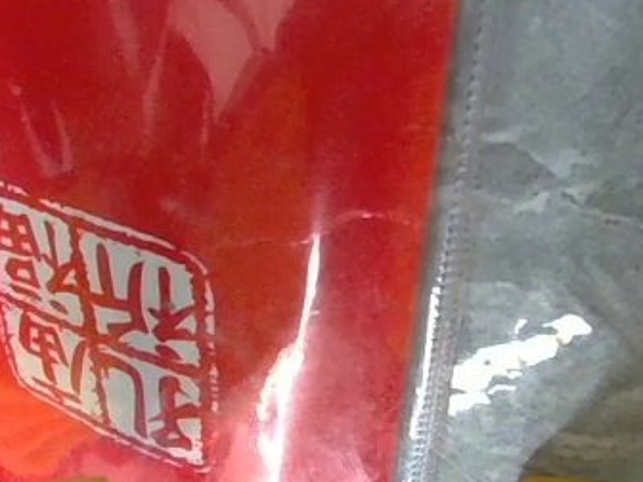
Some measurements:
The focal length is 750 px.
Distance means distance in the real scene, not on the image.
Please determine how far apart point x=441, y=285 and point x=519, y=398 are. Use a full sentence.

A string stretched from point x=441, y=285 to point x=519, y=398 would measure 17 mm.

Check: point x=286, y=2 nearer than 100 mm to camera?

yes

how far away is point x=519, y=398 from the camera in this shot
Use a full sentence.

Relative to the camera, point x=519, y=398 sits at a depth of 85 mm.

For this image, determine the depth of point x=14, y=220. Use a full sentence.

The camera is separated from point x=14, y=220 by 94 mm.

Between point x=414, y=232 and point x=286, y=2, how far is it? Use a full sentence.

The 3D distance between point x=286, y=2 and point x=414, y=232 comes to 27 mm.

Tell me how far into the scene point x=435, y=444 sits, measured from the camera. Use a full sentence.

The scene depth at point x=435, y=444 is 93 mm.

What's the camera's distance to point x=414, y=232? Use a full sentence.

Looking through the camera, point x=414, y=232 is about 78 mm away.

